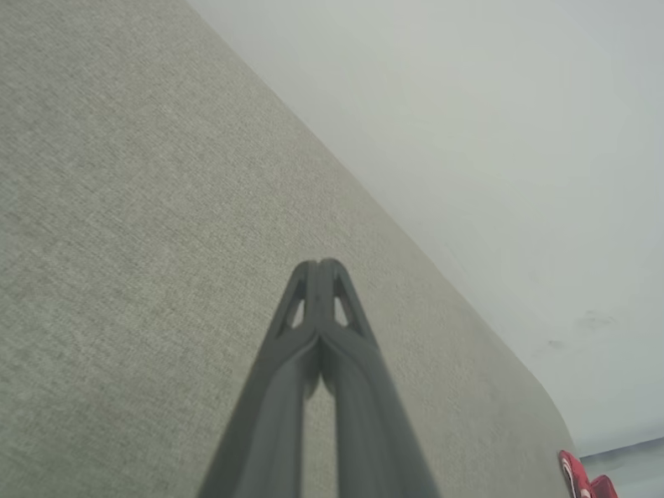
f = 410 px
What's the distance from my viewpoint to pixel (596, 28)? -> 51.9 centimetres
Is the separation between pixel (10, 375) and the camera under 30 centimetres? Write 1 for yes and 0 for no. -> 1
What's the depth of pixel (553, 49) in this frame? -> 54.1 centimetres
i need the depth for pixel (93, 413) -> 15.4 centimetres
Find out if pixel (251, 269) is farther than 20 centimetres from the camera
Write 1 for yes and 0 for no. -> 1
